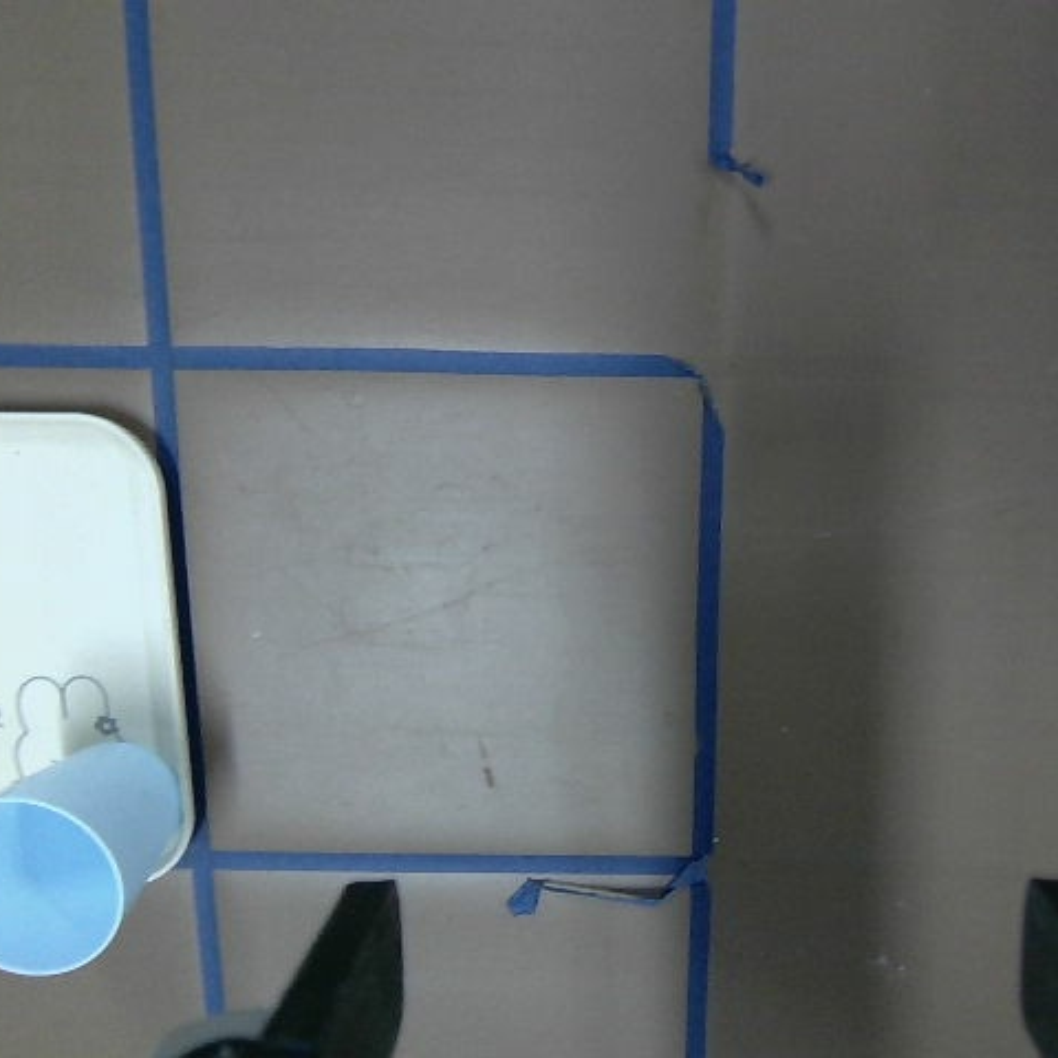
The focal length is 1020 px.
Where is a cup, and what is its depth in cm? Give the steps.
Position in the image: (42, 869)
Opposite edges: (22, 781), (107, 944)
Size in the image = √((107 − 22)² + (944 − 781)²) = 184 px
True size ≈ 7.4 cm
Depth = focal length × true size / size in the image = 1020 × 7.4 / 184 = 41.0 cm
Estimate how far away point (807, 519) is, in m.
0.460
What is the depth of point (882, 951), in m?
0.504
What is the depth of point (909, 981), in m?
0.508
